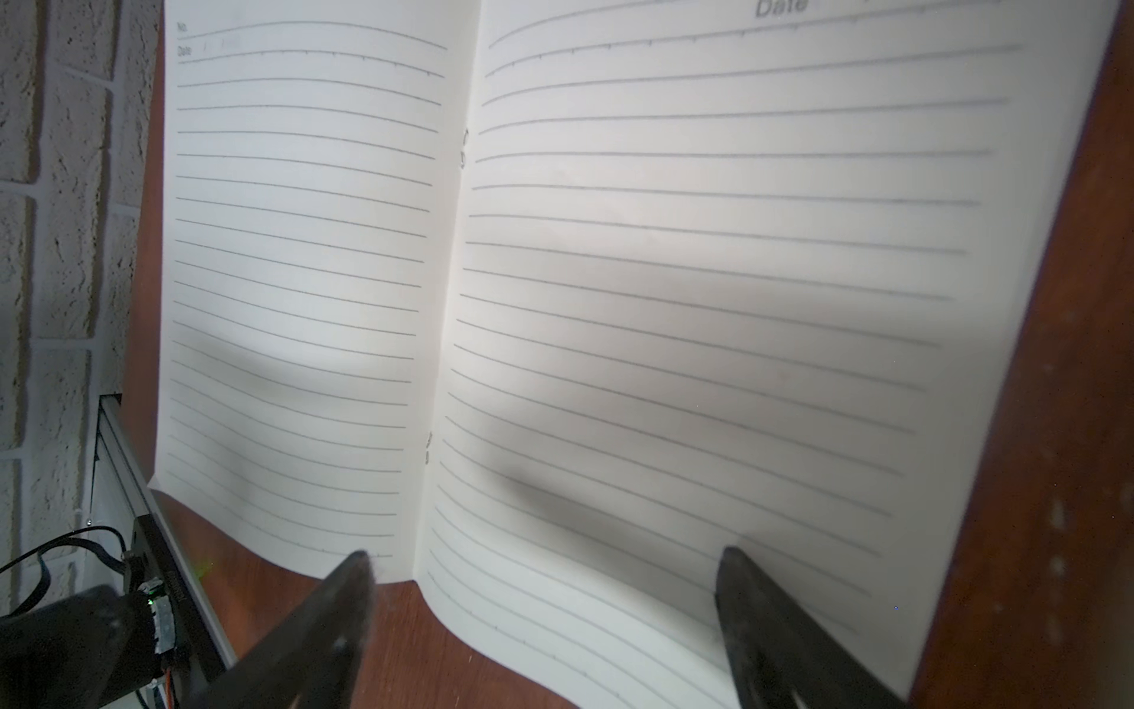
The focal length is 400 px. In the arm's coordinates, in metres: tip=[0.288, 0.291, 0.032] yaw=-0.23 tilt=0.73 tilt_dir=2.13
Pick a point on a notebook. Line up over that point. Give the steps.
Notebook: pixel (600, 272)
Going straight down, the gripper lands at: (594, 539)
Gap right in the image ≈ 0.004 m
Gap up in the image ≈ 0.071 m
Image right, in the arm's axes = (cos(yaw), sin(yaw)) = (cos(-0.23), sin(-0.23)) = (0.974, -0.228)
Image up, in the arm's axes = (-sin(yaw), cos(yaw)) = (0.228, 0.974)
Move = gap right * image right + gap up * image up = 0.004 * (0.974, -0.228) + 0.071 * (0.228, 0.974) = (0.020, 0.068) m
New position = tip + move = (0.288, 0.291) + (0.020, 0.068) = (0.308, 0.359) m
Length of the move = sqrt(0.020^2 + 0.068^2) = 0.071 m
Lined up already (within 0.02 m)? 0.071 >= 0.02, so no
